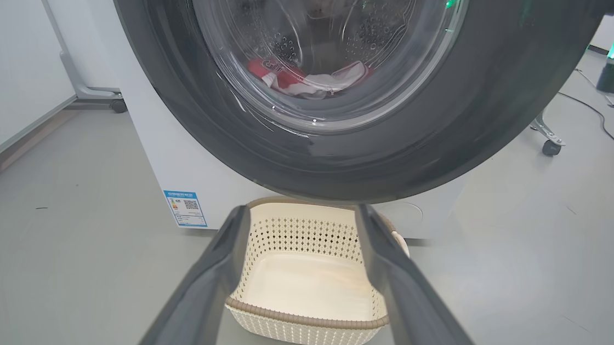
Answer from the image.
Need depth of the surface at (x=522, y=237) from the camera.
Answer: approx. 724 mm
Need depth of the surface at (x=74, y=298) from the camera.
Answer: approx. 416 mm
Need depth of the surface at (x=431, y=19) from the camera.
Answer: approx. 311 mm
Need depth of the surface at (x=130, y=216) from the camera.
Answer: approx. 565 mm
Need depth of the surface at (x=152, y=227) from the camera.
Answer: approx. 557 mm
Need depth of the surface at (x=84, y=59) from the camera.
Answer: approx. 898 mm
